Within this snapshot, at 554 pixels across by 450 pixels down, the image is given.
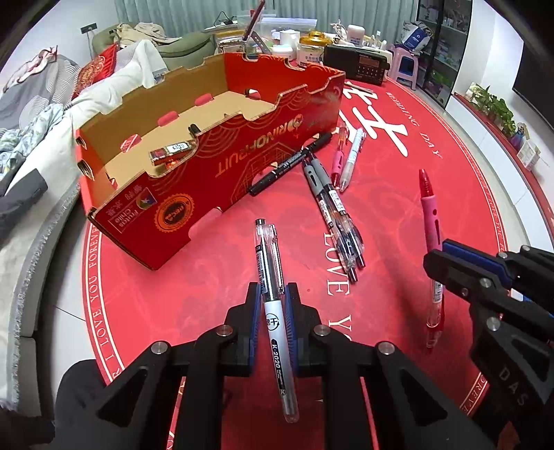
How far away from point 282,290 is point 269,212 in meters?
0.094

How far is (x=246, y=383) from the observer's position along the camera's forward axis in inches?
4.92

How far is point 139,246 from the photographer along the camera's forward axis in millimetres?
137

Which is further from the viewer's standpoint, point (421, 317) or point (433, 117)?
point (433, 117)

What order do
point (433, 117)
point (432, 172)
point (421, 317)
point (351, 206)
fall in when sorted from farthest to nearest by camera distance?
point (433, 117), point (432, 172), point (351, 206), point (421, 317)

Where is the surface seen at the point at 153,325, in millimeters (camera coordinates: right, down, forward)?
(-98, 74, 146)

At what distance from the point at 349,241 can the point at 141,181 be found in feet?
0.516

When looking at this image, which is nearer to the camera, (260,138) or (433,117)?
(260,138)

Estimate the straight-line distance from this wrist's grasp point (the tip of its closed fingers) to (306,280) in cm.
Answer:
4.3

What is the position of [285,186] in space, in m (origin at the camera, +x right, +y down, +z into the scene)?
(0.014, -0.050, 0.211)

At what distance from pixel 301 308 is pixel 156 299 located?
130mm

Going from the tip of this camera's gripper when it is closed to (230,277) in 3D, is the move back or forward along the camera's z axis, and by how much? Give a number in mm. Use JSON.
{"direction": "forward", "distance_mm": 36}

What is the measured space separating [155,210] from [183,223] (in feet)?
0.109

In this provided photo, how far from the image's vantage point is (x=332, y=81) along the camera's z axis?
17.8cm

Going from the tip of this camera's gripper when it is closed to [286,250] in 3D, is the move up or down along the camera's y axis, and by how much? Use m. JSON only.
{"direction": "up", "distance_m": 0.023}

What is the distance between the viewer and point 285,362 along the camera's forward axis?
0.101 m

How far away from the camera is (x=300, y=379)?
12.6 centimetres

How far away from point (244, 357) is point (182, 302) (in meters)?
0.108

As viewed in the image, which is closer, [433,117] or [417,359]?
[417,359]

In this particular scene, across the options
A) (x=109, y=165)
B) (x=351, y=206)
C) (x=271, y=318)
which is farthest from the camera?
(x=109, y=165)

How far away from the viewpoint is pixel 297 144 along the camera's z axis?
21.6cm

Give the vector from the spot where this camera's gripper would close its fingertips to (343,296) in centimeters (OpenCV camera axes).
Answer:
(5.7, 1.2, 2.4)

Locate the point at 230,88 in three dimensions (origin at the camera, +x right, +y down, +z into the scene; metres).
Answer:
(-0.081, -0.288, 0.336)

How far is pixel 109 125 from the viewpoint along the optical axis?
221 millimetres

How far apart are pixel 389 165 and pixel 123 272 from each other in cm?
32.3

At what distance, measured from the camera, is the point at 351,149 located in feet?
0.753

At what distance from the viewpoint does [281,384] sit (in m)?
0.097
